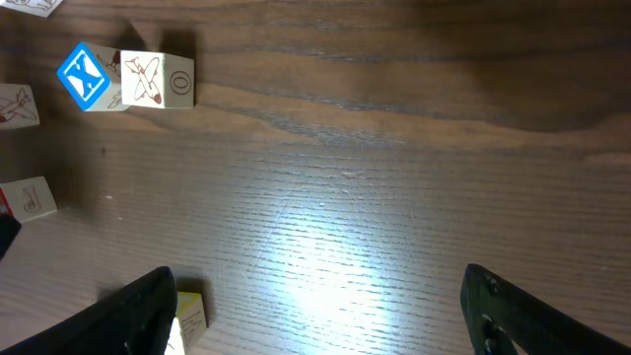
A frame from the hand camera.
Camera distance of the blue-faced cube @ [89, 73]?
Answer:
Close to 186 mm.
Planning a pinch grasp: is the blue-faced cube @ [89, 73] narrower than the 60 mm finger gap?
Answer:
yes
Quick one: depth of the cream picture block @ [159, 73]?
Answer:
It's roughly 175 mm from the lens.
